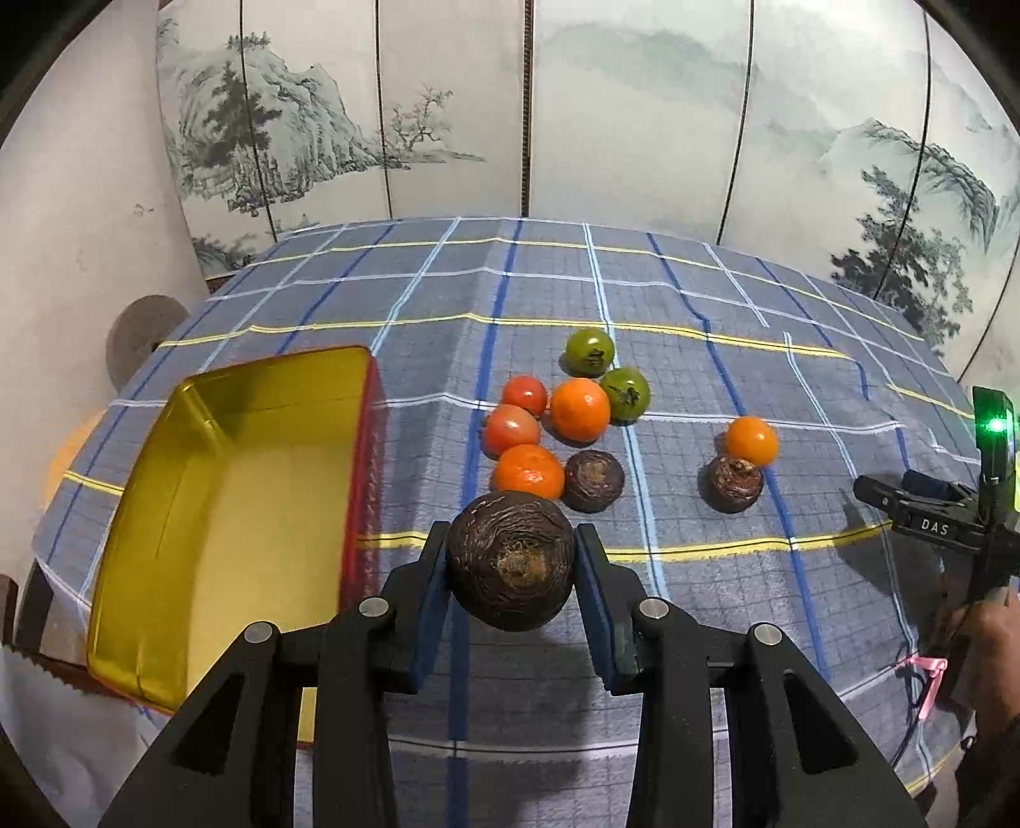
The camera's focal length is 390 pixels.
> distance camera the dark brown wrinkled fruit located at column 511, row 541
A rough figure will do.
10 centimeters
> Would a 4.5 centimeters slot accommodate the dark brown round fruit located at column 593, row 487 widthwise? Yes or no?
yes
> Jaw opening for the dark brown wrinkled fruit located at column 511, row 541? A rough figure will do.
3 centimeters
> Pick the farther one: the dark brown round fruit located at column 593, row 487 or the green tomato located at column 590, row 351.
the green tomato
